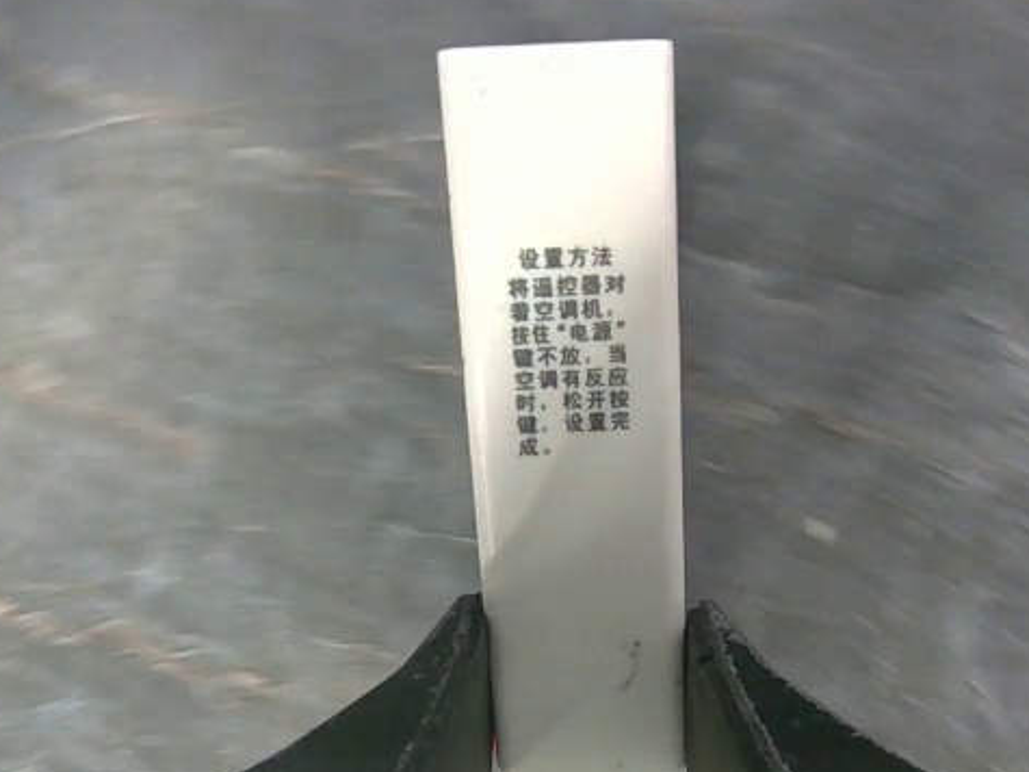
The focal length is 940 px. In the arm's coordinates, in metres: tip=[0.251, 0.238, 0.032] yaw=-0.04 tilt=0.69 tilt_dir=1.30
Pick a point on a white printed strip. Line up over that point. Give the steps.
White printed strip: at (553, 107)
Going straight down, the gripper lands at: (594, 615)
Offset right in the image ≈ -0.008 m
Offset up in the image ≈ 0.073 m
Image right, in the arm's axes = (cos(yaw), sin(yaw)) = (cos(-0.04), sin(-0.04)) = (0.999, -0.040)
Image up, in the arm's axes = (-sin(yaw), cos(yaw)) = (0.040, 0.999)
Move = offset right × image right + offset up × image up = -0.008 × (0.999, -0.040) + 0.073 × (0.040, 0.999) = (-0.005, 0.073) m
Target = tip + move = (0.251, 0.238) + (-0.005, 0.073) = (0.246, 0.311) m
Length of the move = √((-0.005)² + 0.073²) = 0.073 m
Already lined up (within 0.02 m)? 0.073 ≥ 0.02, so no
